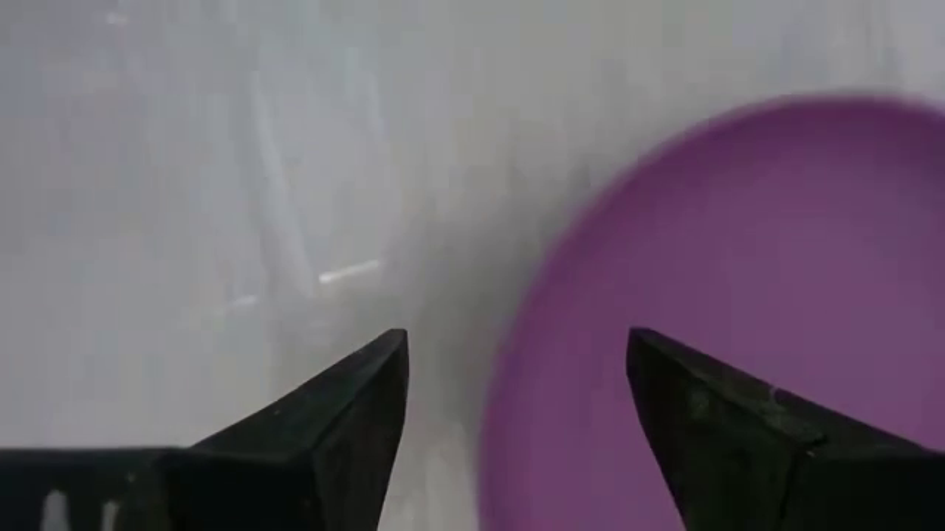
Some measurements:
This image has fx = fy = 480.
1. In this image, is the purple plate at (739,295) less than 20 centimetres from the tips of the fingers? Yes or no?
Yes.
